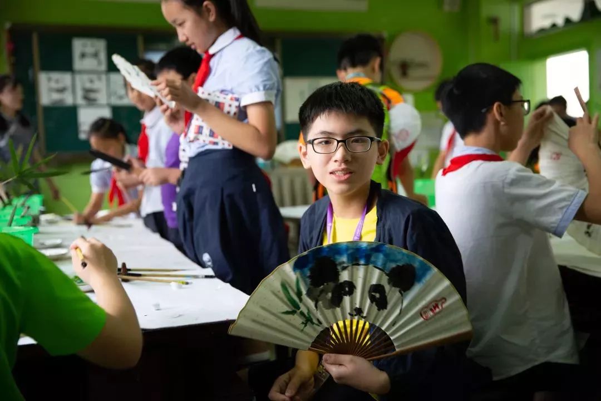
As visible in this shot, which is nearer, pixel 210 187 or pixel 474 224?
pixel 474 224

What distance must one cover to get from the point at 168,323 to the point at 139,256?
0.81 m

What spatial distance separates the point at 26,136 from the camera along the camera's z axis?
16.0 ft

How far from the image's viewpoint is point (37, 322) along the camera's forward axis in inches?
33.4

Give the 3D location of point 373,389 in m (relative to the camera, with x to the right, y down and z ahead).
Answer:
(0.14, 0.36, 1.12)

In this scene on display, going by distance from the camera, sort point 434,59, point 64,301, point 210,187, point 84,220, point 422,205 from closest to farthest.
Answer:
point 64,301
point 422,205
point 210,187
point 84,220
point 434,59

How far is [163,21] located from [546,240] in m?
5.01

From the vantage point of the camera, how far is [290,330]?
3.34ft

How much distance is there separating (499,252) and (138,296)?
0.90 meters

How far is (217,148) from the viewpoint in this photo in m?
1.85

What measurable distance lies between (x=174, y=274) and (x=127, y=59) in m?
4.49

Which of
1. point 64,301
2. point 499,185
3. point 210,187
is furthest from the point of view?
point 210,187

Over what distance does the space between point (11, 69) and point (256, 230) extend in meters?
4.44

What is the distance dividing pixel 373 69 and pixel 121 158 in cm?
155

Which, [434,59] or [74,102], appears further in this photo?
[434,59]

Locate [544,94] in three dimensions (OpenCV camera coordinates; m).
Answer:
(2.72, -1.18, 6.63)

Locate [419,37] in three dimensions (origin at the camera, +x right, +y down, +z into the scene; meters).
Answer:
(1.35, -1.84, 6.75)

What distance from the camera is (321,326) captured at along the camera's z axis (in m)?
1.02

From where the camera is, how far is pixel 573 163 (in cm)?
195

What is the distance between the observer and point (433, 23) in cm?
685

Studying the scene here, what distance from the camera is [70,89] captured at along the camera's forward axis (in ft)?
18.1

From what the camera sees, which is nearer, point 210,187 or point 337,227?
point 337,227

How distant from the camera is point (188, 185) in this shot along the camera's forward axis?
6.25 feet
